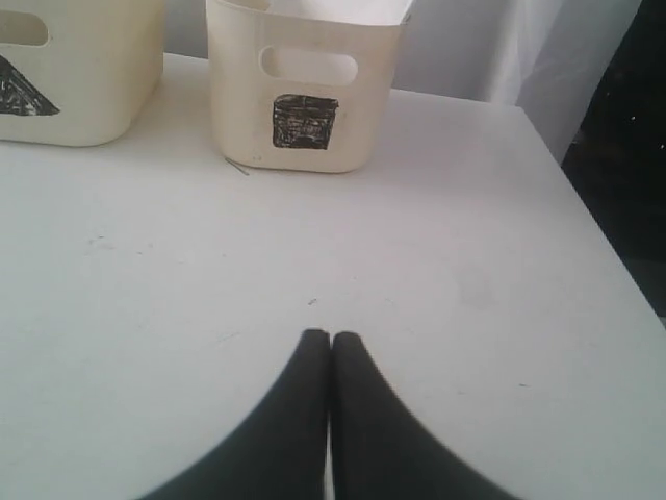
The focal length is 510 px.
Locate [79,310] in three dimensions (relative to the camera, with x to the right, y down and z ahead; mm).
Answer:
(-165, 56, 339)

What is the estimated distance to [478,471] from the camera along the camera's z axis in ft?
0.92

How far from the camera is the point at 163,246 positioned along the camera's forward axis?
39.8cm

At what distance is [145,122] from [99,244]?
0.22m

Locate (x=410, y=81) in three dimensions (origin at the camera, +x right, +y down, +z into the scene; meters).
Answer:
(0.119, -0.218, 0.777)

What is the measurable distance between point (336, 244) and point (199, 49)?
0.47m

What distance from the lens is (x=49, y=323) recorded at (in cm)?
32.9

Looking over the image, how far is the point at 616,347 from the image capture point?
370 millimetres

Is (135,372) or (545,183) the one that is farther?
(545,183)

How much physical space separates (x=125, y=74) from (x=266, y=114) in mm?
138

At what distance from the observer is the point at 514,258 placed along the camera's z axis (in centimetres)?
44.2

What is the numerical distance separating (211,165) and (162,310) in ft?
0.67

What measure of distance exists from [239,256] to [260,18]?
18.4 centimetres

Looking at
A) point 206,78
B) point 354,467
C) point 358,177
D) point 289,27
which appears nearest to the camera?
point 354,467

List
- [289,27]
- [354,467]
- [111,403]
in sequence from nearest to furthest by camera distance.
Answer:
[354,467], [111,403], [289,27]

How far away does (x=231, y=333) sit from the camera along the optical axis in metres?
0.34

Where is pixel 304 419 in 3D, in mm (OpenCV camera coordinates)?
(-4, 30, 80)

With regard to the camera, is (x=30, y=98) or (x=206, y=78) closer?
(x=30, y=98)

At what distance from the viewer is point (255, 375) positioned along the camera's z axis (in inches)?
12.29

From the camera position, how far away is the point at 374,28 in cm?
40.0

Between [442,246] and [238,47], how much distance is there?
0.780 ft

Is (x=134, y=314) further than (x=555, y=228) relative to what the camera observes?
No

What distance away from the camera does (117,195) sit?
1.477 feet
